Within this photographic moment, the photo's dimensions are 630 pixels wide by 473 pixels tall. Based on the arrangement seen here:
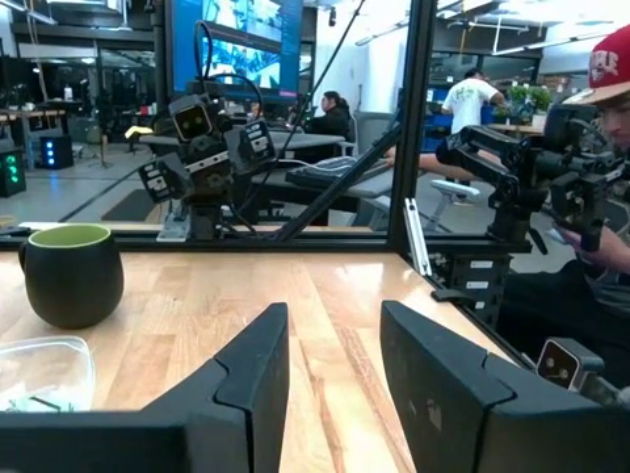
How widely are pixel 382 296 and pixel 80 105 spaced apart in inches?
209.51

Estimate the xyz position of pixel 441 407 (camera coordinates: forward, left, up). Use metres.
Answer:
(0.073, -0.021, -0.029)

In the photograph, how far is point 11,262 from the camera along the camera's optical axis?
64.1cm

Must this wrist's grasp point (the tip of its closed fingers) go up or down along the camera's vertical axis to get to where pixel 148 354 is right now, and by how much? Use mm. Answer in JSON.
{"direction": "down", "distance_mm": 104}

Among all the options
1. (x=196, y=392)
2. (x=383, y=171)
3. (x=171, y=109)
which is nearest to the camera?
(x=196, y=392)

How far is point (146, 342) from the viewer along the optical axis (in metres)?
0.460

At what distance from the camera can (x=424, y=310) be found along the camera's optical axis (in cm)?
58.9

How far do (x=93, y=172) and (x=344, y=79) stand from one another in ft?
10.212

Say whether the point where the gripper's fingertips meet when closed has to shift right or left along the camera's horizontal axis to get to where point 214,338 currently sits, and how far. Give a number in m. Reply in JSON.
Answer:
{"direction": "left", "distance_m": 0.119}

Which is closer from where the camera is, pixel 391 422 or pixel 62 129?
pixel 391 422

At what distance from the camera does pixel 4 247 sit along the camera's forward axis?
2.244 feet

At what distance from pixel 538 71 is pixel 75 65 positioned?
513.9 centimetres

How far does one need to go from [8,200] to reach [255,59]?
11.372 ft

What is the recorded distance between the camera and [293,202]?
110.2cm

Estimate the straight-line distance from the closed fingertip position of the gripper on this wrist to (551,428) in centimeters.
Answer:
6.7

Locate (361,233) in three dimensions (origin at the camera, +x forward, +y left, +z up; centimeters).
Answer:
(85.7, -9.2, 0.7)

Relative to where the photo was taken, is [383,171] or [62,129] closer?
[383,171]

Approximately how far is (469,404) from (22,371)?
0.460 m

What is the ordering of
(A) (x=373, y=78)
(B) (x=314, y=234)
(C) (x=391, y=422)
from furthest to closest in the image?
1. (A) (x=373, y=78)
2. (B) (x=314, y=234)
3. (C) (x=391, y=422)

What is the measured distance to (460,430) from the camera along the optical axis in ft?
0.219

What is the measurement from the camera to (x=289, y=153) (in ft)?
3.954

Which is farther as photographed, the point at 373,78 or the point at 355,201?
the point at 373,78

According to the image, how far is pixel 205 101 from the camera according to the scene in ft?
1.854

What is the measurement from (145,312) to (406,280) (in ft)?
1.297

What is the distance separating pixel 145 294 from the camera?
1.873ft

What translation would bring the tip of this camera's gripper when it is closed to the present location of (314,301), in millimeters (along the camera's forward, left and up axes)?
(482, 6, -70)

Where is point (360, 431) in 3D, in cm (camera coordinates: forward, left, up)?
(35.5, -3.8, -16.3)
